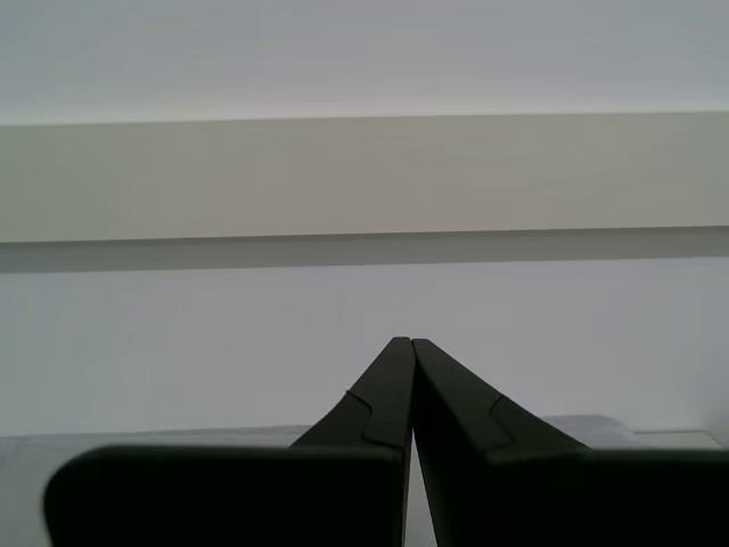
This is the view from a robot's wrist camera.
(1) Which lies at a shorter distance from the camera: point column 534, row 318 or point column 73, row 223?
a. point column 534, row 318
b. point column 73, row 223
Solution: b.
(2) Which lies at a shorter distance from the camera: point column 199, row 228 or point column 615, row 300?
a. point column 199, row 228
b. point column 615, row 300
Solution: a.
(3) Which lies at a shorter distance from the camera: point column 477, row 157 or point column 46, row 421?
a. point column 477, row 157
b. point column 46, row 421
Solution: a.
